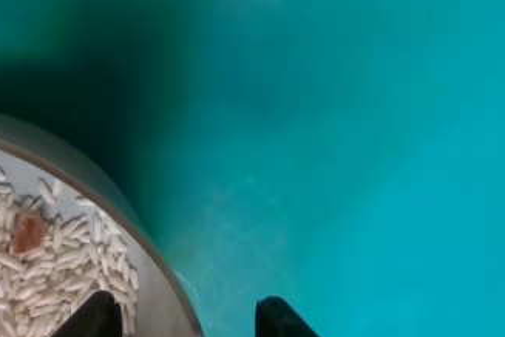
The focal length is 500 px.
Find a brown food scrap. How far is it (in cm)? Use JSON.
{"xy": [31, 224], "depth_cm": 12.3}
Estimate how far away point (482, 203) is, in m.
0.147
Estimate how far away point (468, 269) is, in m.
0.154
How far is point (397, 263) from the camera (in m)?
0.150
